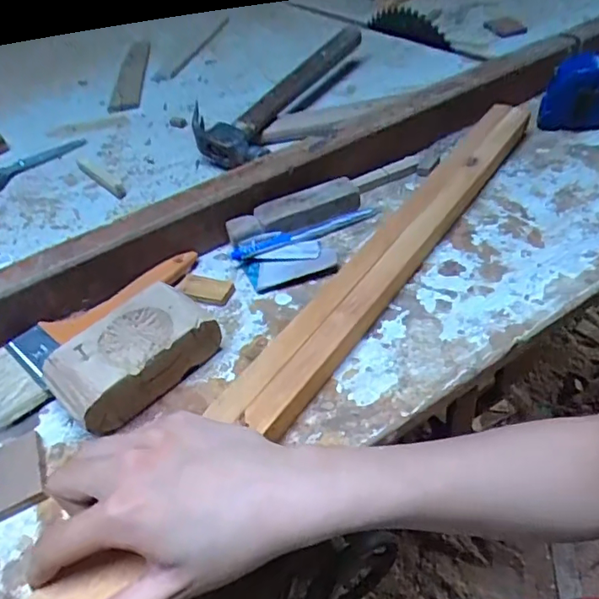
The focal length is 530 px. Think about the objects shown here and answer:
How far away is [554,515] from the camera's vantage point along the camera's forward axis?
291 millimetres

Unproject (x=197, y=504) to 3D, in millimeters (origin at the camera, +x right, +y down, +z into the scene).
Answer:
(-46, 92, 236)

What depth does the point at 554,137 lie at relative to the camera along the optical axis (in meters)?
0.53

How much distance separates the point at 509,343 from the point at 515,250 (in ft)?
0.32

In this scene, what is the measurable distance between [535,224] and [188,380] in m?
0.30

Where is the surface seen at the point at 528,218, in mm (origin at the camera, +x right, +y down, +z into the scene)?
(190, -67, 435)

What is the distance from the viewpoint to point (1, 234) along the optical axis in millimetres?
528

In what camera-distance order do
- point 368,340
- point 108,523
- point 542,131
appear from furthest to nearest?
point 542,131
point 368,340
point 108,523

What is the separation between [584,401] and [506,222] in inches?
36.61

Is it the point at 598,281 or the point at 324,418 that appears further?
the point at 598,281

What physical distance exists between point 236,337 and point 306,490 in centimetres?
15.1

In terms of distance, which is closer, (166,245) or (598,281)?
(598,281)

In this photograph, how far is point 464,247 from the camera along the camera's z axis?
1.372ft

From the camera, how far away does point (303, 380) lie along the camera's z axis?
0.31m

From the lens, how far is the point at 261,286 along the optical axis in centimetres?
41.1

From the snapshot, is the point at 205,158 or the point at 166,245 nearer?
the point at 166,245

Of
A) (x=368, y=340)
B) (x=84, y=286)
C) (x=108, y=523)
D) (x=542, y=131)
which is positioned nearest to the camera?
(x=108, y=523)

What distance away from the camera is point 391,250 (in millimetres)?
394

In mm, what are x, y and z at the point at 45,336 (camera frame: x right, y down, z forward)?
(-188, 27, 387)

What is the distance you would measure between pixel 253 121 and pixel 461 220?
257 millimetres

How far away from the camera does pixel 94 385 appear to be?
313mm

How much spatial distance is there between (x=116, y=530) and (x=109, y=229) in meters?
0.26

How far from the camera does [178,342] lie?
33.3cm
